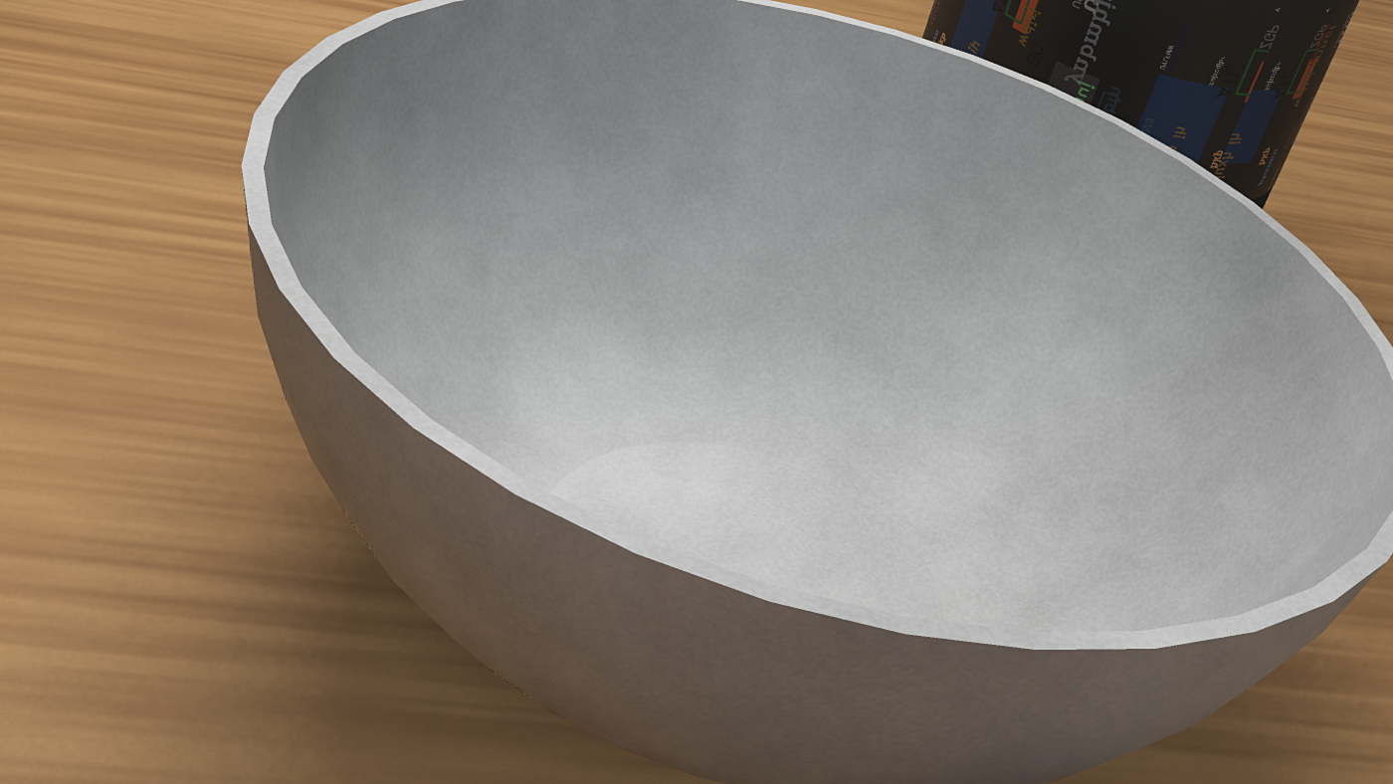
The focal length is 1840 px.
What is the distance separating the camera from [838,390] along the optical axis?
358 mm

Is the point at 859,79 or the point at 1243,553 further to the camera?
the point at 859,79

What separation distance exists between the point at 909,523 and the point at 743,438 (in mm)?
36

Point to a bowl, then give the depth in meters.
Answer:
[809, 386], 0.358 meters

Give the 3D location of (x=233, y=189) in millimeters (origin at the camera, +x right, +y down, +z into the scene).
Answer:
(-98, -43, 389)

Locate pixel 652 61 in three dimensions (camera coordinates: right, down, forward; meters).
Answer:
(-0.008, -0.063, 0.350)

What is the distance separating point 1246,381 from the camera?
319mm

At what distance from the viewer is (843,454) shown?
1.149ft

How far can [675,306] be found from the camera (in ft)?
1.171

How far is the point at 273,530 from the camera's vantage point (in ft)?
0.995

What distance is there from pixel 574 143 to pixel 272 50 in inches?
5.21

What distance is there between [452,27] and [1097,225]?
4.94 inches

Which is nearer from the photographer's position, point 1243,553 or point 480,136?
point 1243,553

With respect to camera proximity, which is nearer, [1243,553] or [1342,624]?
[1243,553]

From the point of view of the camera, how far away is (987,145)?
0.356 meters

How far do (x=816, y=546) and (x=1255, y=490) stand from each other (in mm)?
76

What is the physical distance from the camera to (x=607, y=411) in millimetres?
343

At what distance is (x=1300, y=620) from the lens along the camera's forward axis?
229 mm
